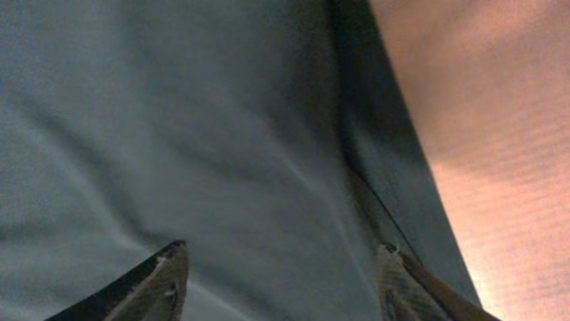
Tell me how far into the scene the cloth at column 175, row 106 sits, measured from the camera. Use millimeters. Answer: It's 164 mm away.
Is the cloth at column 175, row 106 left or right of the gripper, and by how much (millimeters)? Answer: Roughly 61 mm left.
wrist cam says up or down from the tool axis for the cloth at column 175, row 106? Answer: Up, in the image.
